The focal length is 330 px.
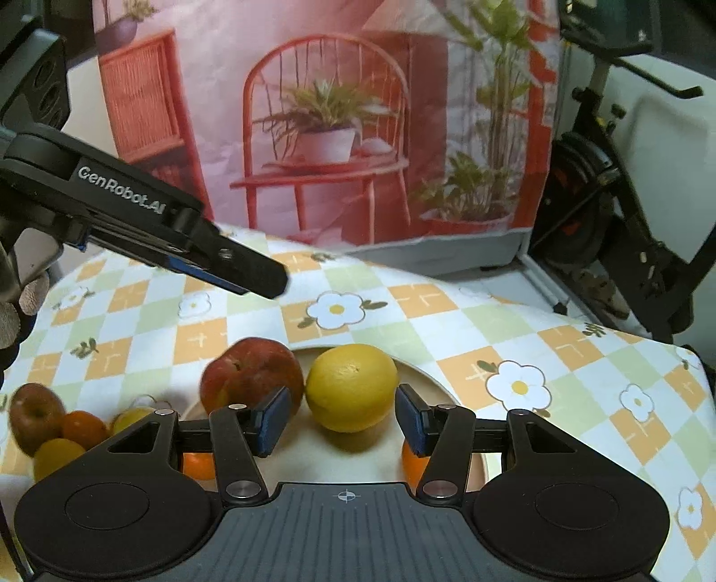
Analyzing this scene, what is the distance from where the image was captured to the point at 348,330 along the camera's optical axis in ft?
0.968

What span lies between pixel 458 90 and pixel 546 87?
0.315 m

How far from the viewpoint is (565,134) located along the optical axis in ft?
2.664

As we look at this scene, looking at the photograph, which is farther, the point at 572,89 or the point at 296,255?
the point at 572,89

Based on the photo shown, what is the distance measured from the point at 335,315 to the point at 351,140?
23.94 inches

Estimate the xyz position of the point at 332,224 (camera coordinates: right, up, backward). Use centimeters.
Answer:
(-2.8, 23.9, -88.3)

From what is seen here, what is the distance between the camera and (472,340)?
0.903ft

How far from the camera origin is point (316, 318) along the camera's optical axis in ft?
1.014

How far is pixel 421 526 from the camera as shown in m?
0.047

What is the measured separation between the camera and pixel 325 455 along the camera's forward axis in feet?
0.654

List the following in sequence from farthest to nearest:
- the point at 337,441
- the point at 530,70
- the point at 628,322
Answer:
the point at 628,322 > the point at 530,70 > the point at 337,441

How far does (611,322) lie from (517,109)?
761mm

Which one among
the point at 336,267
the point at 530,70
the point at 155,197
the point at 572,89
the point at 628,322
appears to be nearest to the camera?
the point at 155,197

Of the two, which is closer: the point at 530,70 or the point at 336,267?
the point at 336,267

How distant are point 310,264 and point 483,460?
28.6cm

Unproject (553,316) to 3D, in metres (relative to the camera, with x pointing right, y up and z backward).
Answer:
(0.219, -0.003, -0.299)

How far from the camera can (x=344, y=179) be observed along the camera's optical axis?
807mm

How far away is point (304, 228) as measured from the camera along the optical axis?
2.871 feet

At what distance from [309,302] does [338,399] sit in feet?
0.525

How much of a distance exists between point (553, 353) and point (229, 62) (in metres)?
0.797

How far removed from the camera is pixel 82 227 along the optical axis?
108 millimetres

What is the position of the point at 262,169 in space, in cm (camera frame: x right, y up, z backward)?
(-19.6, 35.1, -74.8)

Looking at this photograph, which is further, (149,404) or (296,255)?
(296,255)
